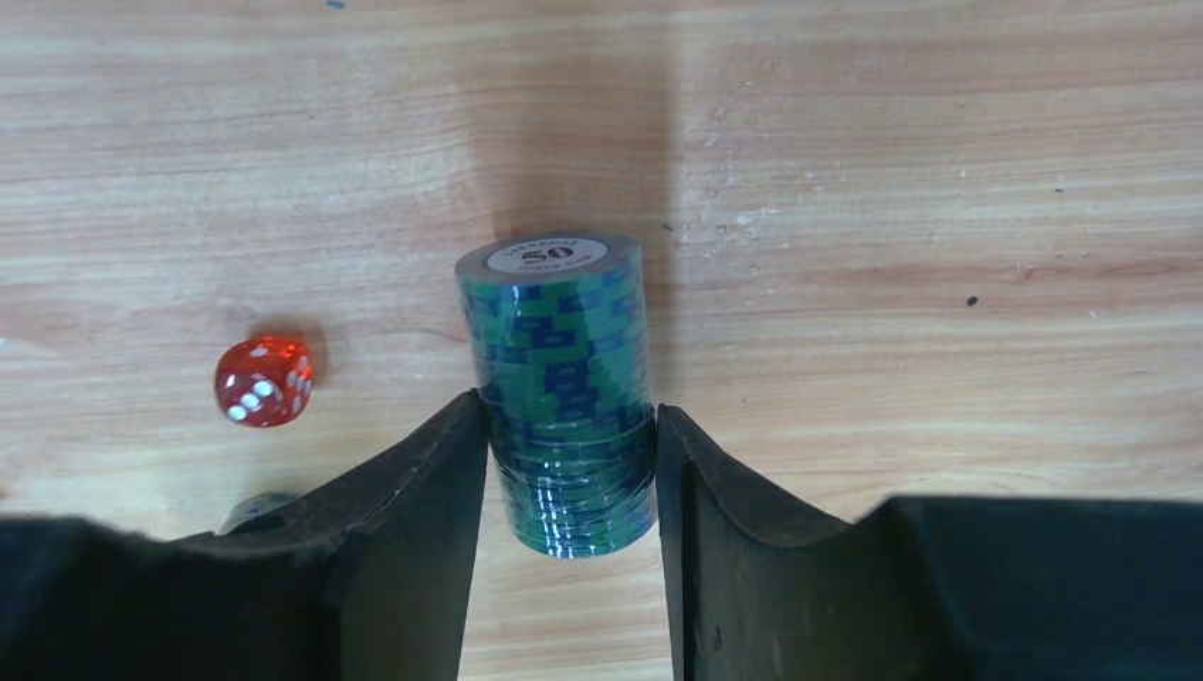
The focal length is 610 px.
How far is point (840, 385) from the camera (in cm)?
17.5
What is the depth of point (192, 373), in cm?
16.3
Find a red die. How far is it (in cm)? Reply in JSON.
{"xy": [264, 368], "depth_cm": 14.8}
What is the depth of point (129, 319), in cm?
15.5
